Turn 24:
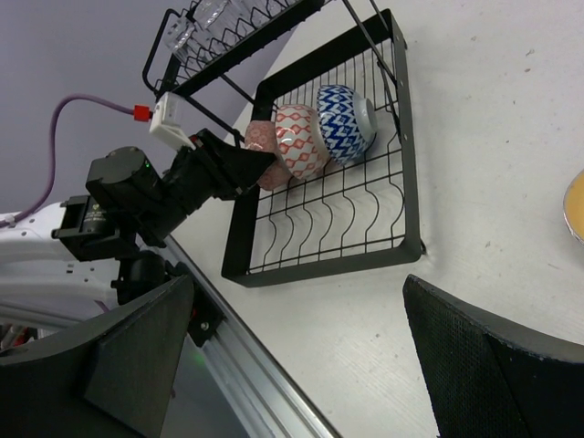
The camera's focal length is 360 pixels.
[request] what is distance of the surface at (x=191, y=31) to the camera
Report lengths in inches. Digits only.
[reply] 18.2
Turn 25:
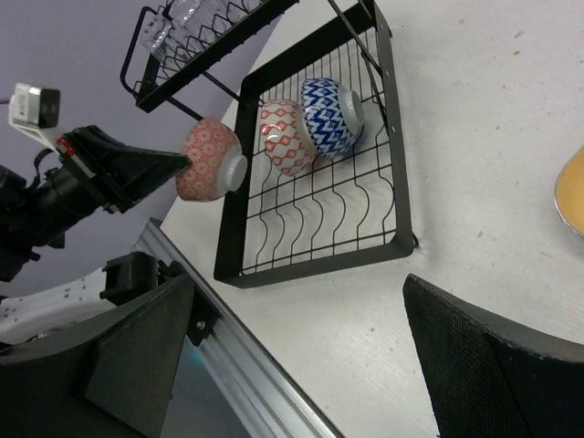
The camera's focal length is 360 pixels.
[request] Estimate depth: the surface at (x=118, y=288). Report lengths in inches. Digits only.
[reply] 20.0
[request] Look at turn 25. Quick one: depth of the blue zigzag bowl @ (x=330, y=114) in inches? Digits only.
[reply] 17.4
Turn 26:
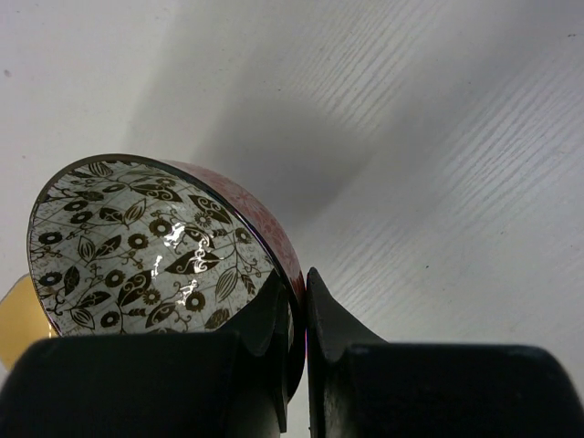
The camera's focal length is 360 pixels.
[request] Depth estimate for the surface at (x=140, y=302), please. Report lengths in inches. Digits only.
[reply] 6.7
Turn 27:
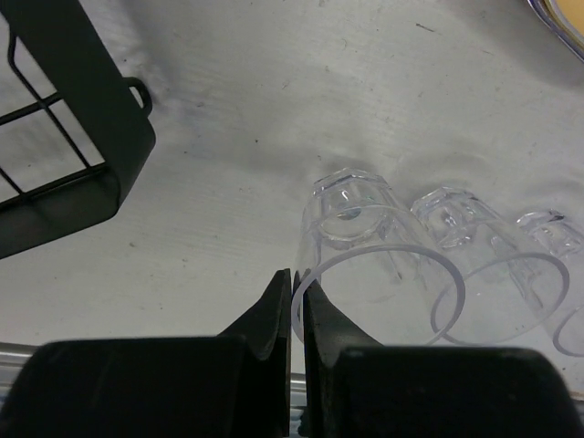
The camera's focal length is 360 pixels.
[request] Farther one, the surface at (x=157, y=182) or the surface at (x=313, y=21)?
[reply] surface at (x=157, y=182)
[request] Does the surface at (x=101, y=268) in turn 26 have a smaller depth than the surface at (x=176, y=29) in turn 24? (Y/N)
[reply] Y.
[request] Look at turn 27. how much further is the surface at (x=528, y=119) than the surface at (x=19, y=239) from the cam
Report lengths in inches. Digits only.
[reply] 2.3
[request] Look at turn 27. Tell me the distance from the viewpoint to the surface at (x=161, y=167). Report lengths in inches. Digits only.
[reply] 7.3
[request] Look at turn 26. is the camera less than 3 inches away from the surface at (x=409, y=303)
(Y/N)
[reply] N.
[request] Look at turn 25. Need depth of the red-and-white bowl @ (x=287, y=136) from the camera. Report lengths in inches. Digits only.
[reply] 19.0
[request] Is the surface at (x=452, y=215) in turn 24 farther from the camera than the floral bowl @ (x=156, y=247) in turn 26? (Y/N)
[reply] Y.
